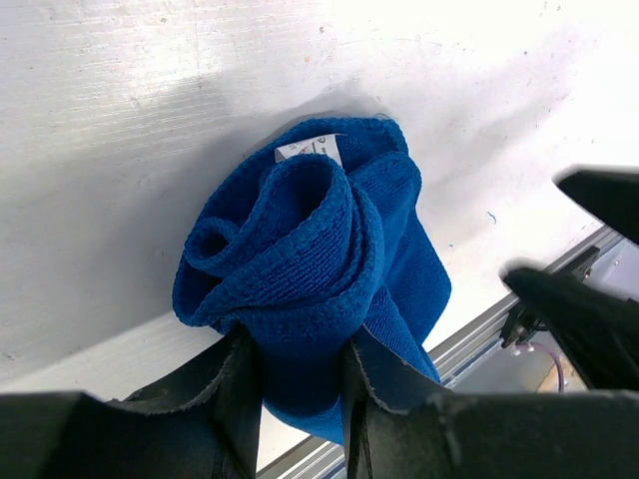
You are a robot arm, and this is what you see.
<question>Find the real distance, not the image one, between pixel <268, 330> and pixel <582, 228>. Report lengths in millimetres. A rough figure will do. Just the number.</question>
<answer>481</answer>
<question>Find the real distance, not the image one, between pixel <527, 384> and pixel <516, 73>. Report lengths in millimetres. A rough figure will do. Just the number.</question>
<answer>758</answer>
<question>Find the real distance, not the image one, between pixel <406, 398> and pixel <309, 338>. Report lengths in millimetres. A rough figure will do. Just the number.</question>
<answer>68</answer>
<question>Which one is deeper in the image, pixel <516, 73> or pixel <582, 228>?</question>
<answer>pixel <582, 228></answer>
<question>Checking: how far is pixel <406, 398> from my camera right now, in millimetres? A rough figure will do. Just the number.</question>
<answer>39</answer>
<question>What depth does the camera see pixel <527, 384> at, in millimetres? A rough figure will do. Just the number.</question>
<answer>785</answer>
